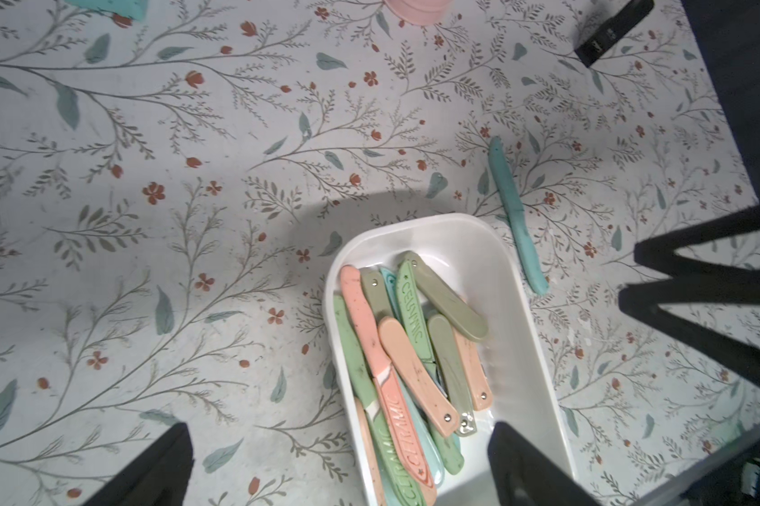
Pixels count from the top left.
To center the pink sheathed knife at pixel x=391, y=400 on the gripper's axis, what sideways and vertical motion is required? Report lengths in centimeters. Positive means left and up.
[-4, -11]
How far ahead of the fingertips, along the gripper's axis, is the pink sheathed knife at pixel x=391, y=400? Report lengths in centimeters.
11
